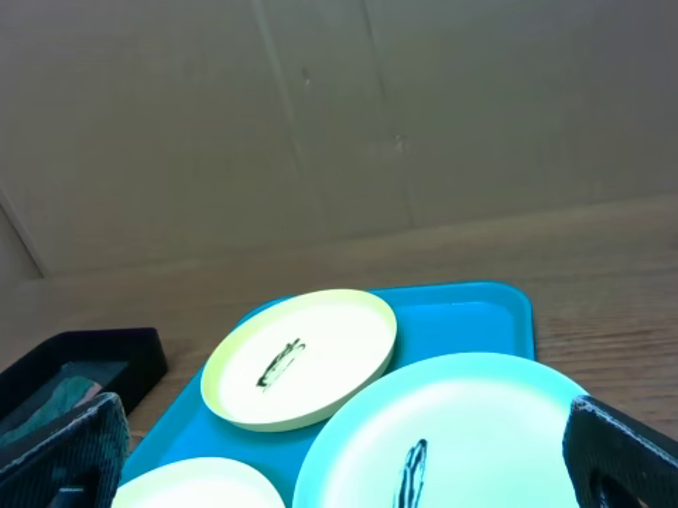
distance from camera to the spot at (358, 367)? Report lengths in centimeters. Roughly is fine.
Roughly 39 cm.

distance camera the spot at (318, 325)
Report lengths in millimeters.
I'd say 470 mm.

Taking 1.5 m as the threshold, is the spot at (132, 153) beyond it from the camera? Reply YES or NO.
NO.

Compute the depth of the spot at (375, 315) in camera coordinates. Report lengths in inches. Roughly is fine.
17 in from the camera.

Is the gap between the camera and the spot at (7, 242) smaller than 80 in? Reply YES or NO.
YES.

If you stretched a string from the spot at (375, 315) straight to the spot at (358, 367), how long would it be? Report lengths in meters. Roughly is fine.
Roughly 0.06 m in a straight line.

